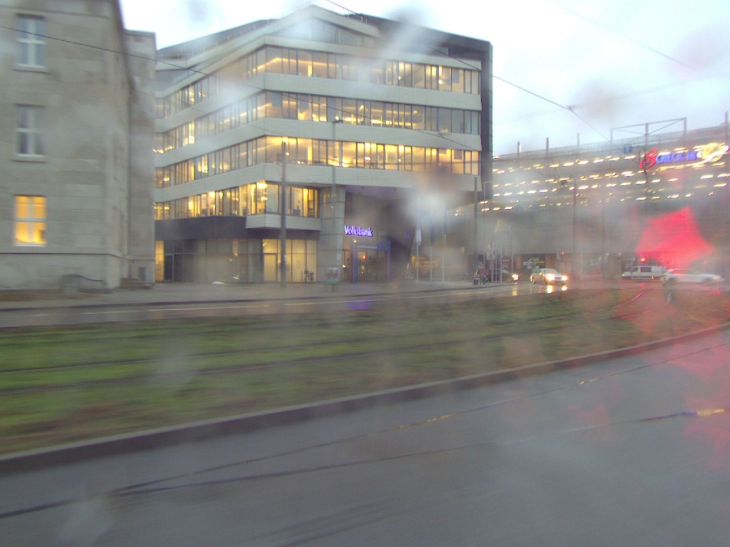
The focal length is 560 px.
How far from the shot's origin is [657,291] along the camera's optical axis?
1207 inches

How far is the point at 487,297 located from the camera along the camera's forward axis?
80.6ft

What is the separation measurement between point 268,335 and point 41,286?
15.7 m

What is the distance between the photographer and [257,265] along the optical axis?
48.7m

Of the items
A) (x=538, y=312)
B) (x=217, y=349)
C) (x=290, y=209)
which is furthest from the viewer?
(x=290, y=209)

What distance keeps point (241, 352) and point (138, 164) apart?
29284mm

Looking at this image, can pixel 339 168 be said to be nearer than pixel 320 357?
No

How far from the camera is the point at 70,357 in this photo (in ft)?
24.6

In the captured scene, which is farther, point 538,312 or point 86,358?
point 538,312

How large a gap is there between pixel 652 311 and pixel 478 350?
36.6 feet

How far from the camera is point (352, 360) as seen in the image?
308 inches

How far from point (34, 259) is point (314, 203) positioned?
30769 millimetres

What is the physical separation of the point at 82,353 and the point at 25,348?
44.2 inches

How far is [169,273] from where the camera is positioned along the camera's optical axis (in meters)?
45.7

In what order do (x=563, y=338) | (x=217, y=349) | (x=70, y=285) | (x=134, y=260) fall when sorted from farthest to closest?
(x=134, y=260) → (x=70, y=285) → (x=563, y=338) → (x=217, y=349)

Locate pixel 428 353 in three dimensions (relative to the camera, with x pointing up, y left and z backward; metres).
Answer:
(-1.12, -0.91, -8.33)

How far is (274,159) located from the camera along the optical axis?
46001 mm

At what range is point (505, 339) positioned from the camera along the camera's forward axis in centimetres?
1017

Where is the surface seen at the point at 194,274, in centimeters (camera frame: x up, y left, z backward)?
(-9, 1509, -4788)

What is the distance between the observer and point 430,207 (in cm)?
4095

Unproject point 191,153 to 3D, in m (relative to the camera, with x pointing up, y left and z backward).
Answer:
(11.60, 17.49, -54.29)

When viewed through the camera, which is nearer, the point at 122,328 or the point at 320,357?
the point at 320,357

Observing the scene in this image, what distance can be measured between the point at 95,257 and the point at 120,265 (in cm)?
825
